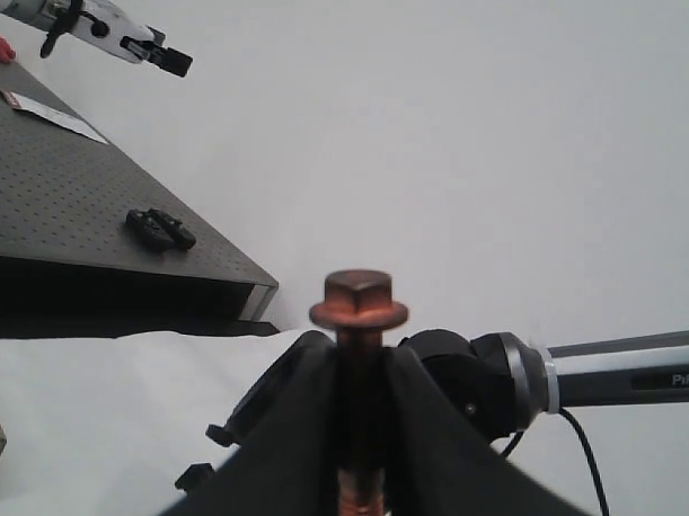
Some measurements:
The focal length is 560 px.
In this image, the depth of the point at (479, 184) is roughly 0.848 metres.
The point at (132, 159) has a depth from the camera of 1.288 metres.
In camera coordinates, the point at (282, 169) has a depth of 1.050 metres.
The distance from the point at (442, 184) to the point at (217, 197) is 0.491 metres.
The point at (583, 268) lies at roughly 0.765 metres from the camera.
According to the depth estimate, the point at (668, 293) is 0.712 metres from the camera.
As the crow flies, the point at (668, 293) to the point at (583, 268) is 0.103 metres.
